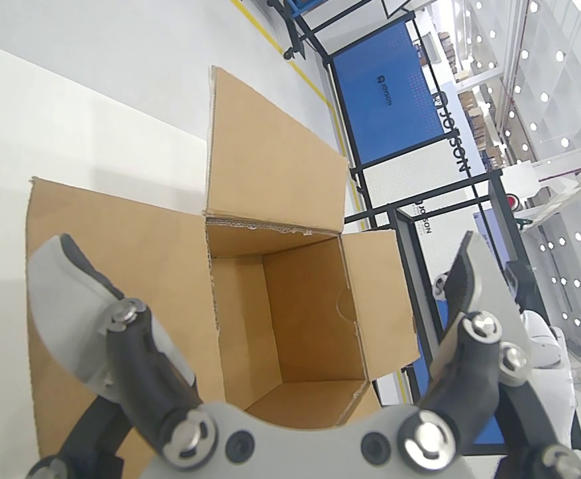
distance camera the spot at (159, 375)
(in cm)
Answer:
7.3 centimetres
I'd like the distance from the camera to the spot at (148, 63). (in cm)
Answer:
129.7 centimetres
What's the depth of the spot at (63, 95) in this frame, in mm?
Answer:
335 millimetres
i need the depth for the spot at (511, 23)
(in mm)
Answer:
3674 millimetres
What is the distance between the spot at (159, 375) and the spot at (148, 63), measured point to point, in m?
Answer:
1.548 metres
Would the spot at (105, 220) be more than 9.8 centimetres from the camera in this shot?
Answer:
Yes
